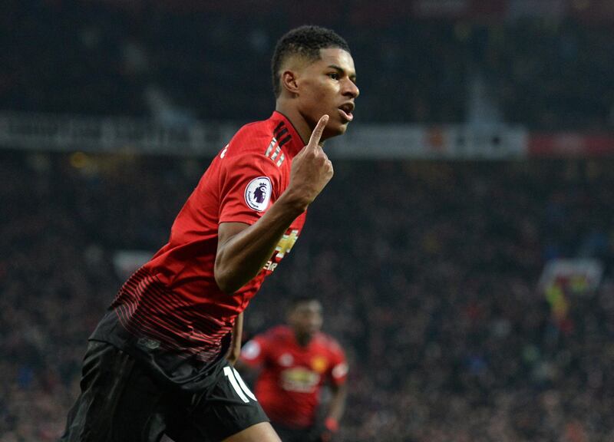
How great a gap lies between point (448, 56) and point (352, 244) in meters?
13.2

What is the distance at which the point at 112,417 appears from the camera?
21.1ft

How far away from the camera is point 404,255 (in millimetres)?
48844

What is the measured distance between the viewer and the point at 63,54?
5434 cm

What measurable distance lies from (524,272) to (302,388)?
32.9 meters

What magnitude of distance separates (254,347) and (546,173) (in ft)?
141

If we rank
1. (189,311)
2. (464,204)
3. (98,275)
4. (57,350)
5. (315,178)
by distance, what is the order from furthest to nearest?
(464,204) > (98,275) > (57,350) > (189,311) > (315,178)

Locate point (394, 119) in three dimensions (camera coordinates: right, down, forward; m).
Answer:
(2.85, -3.30, 56.28)

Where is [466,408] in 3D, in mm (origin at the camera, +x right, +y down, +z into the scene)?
(3105, 3659, 33781)

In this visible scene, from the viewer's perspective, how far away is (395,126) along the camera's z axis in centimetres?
5559

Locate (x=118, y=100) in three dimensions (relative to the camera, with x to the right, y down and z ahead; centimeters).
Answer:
(-590, -378, 5425)

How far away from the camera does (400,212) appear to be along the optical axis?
53.5m

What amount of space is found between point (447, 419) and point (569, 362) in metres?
5.94

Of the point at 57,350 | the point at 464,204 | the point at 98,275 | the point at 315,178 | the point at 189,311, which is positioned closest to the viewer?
the point at 315,178

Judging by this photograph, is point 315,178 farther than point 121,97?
No

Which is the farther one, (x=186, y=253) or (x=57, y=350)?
(x=57, y=350)

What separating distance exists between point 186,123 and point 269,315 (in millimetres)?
14318

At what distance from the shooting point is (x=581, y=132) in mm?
56406

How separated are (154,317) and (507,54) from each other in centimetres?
5456

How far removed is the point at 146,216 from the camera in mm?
49000

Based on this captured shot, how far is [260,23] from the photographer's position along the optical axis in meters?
59.7

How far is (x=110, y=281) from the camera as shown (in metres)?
43.7
